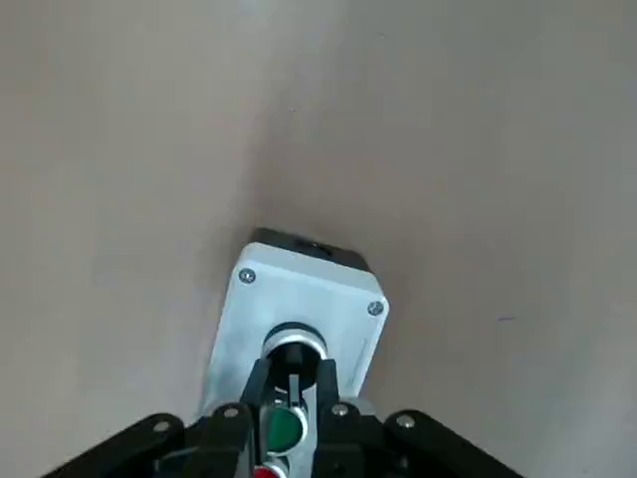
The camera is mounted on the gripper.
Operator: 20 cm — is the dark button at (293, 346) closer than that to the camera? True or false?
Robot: True.
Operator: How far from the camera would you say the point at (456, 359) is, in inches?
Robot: 10.0 in.
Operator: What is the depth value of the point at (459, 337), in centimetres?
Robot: 24.9 cm.
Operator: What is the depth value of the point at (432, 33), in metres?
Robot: 0.202 m.
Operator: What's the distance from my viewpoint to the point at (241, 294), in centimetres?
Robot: 16.2 cm.
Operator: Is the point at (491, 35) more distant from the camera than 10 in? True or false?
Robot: False.
